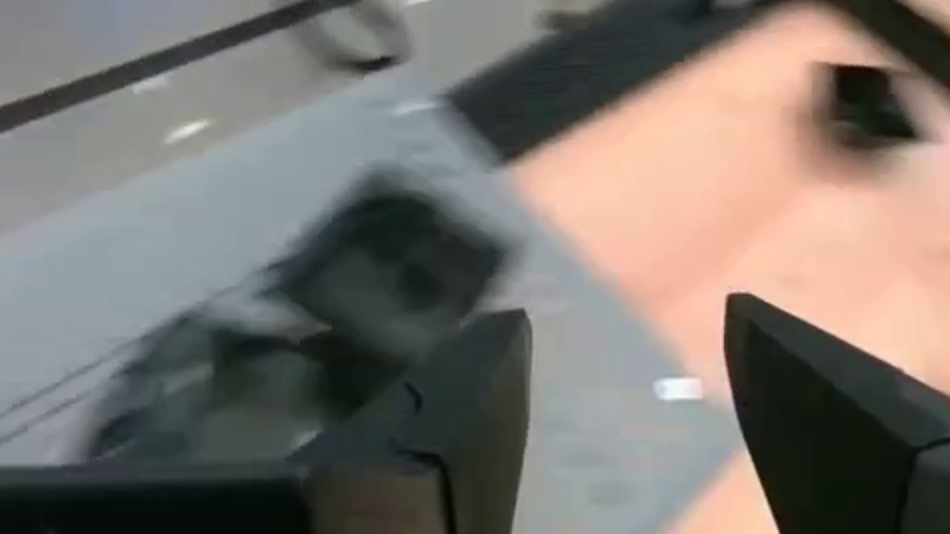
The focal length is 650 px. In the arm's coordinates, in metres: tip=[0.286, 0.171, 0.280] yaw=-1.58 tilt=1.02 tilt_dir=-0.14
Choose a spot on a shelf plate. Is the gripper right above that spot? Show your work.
Shelf plate: at (387, 247)
Where the gripper would land: below the image
Error right in the image ≈ -0.053 m
Error up in the image ≈ 0.084 m
Image right, in the arm's axes = (cos(yaw), sin(yaw)) = (cos(-1.58), sin(-1.58)) = (-0.009, -1.000)
Image up, in the arm's axes = (-sin(yaw), cos(yaw)) = (1.000, -0.009)
Move = error right * image right + error up * image up = -0.053 * (-0.009, -1.000) + 0.084 * (1.000, -0.009) = (0.084, 0.052) m
Target = tip + move = (0.286, 0.171) + (0.084, 0.052) = (0.370, 0.223) m
Length of the move = sqrt(0.084^2 + 0.052^2) = 0.099 m
Lined up (within 0.02 m)? 0.099 >= 0.02, so no
